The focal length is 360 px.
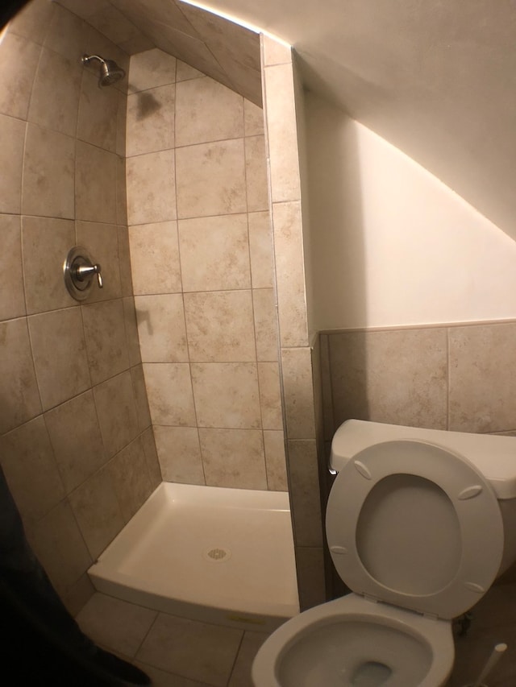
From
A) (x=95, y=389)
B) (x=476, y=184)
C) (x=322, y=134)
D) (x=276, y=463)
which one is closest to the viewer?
(x=476, y=184)

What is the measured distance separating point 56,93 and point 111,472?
4.45 ft

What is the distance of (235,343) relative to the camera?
1.55 m

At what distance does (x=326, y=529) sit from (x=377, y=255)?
754 millimetres

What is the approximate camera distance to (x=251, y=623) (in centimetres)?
104

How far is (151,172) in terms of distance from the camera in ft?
4.90

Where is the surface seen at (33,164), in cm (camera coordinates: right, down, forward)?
(-70, -56, 111)

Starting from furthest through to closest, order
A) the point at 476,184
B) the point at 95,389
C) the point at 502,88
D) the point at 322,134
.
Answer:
the point at 95,389
the point at 322,134
the point at 476,184
the point at 502,88

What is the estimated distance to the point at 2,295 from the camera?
101 cm

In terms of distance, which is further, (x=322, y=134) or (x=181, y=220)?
(x=181, y=220)

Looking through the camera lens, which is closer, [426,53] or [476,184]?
[426,53]

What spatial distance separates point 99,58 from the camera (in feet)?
3.92

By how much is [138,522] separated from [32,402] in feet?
2.46

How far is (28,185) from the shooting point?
1.10m

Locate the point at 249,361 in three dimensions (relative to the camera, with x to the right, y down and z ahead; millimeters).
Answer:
(-37, 77, 1551)

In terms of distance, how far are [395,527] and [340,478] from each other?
18cm

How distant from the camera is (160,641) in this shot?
87 cm

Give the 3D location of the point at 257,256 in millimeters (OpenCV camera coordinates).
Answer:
(-2, -358, 1460)

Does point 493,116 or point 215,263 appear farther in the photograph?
point 215,263

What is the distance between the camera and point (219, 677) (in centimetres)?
83

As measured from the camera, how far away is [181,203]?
1484mm

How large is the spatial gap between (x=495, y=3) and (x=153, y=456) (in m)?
1.76

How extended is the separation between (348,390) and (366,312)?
248mm
